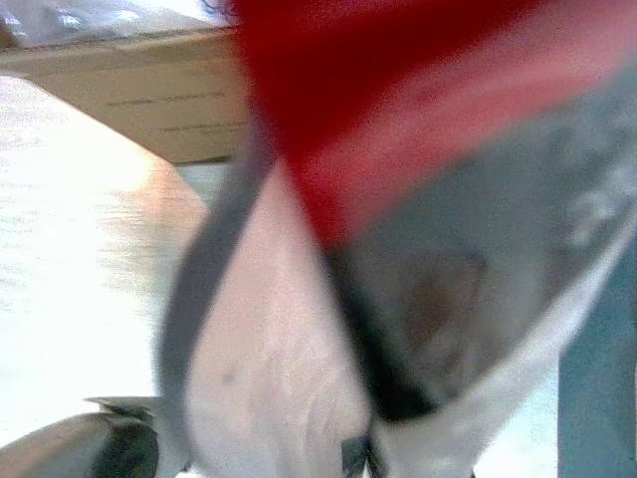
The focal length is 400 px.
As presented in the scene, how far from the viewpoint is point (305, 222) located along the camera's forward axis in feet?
0.52

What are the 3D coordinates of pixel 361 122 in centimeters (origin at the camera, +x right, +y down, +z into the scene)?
(1.9, -4.8, 17.6)

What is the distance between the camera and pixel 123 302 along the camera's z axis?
0.72 metres

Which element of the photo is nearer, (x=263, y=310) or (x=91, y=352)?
(x=263, y=310)

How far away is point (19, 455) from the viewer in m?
0.08

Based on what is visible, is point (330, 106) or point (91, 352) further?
point (91, 352)

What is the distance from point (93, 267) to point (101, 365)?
178 mm

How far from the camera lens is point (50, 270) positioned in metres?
0.76

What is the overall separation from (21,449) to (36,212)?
858 millimetres

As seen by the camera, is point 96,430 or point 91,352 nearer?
point 96,430

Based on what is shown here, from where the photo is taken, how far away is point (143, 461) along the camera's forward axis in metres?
0.08

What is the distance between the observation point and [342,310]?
5.80 inches

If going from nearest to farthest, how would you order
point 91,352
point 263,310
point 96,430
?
point 96,430, point 263,310, point 91,352

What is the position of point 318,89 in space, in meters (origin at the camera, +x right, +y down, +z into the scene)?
(0.000, -0.057, 0.160)

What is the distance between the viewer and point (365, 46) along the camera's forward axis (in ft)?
0.64

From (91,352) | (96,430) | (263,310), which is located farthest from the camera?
(91,352)

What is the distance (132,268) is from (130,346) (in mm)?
137

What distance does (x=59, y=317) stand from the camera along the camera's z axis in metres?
0.74

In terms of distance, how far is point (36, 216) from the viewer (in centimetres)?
77.4

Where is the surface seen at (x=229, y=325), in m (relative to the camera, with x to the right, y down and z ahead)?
(-0.033, 0.034, 0.147)

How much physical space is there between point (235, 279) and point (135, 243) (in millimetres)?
660

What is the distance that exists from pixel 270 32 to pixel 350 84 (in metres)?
0.04

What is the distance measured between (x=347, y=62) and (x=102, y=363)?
0.74 meters
